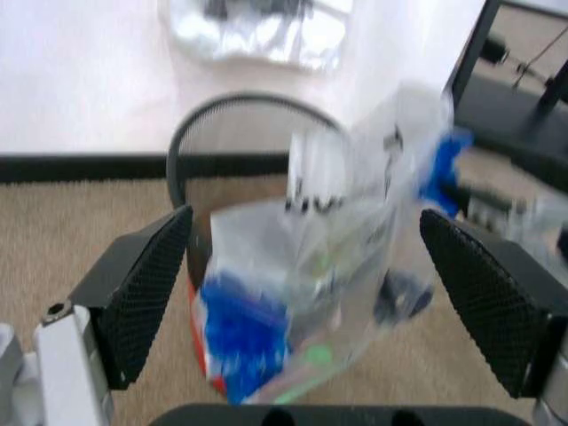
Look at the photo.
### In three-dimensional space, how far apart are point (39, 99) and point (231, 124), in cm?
approx 40.4 centimetres

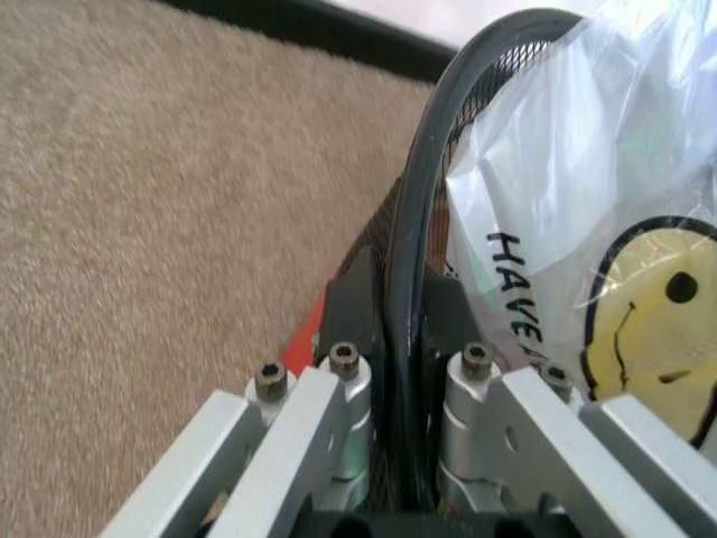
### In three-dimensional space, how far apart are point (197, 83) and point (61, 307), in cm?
approx 19.8 centimetres

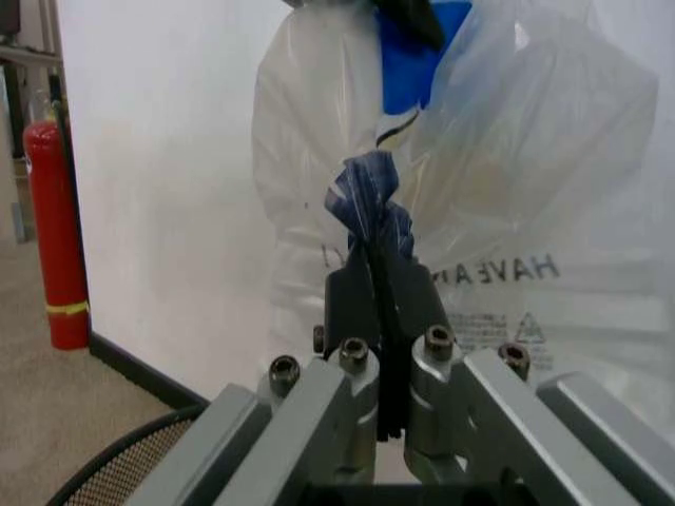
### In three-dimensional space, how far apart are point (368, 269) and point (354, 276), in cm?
approx 0.6 centimetres

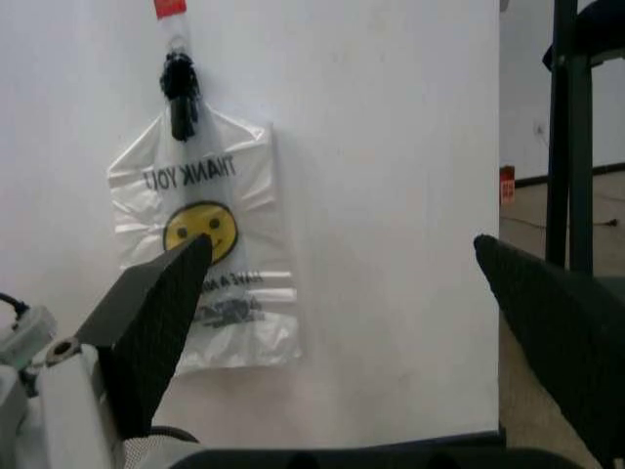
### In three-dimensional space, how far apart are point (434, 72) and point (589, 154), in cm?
approx 51.6 centimetres

